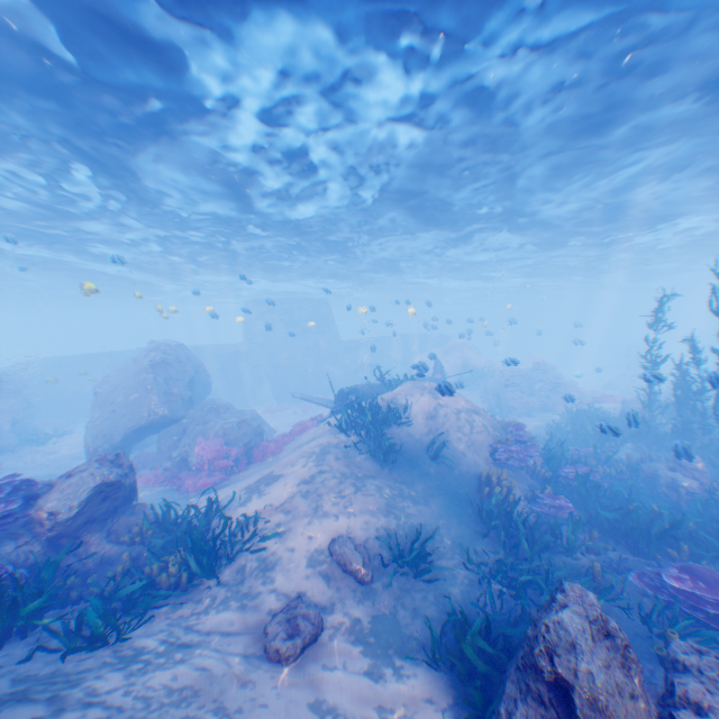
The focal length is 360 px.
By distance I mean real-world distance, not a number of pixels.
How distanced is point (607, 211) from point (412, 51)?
17550 mm

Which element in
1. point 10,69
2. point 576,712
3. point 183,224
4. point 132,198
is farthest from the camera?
point 183,224

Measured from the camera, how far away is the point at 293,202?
18.2m

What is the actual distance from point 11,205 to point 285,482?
1999cm

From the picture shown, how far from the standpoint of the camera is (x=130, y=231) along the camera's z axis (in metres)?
21.9

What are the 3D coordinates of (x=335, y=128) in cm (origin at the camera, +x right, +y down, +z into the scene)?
(-82, -781, 1216)

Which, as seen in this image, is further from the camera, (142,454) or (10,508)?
(142,454)

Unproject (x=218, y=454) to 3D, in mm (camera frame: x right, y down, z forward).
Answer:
(-5601, 3771, 14281)

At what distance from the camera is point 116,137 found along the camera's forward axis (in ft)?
40.4

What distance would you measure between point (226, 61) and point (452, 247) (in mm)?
21225

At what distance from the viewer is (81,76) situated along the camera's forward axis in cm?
959

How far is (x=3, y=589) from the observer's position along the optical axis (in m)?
5.60

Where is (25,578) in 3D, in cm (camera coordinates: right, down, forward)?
(-604, 395, 650)

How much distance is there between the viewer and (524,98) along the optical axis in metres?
10.9

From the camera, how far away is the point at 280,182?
52.5 feet

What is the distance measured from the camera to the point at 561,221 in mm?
22344

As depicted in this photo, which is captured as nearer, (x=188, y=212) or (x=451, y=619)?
(x=451, y=619)

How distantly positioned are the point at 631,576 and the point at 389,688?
19.2 feet

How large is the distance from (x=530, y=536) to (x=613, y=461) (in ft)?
22.5

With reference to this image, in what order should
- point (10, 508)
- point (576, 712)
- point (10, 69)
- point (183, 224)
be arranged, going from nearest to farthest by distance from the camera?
point (576, 712) → point (10, 508) → point (10, 69) → point (183, 224)

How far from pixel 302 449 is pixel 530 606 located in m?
7.38

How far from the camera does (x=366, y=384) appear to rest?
17688 millimetres

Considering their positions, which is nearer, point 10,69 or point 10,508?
point 10,508
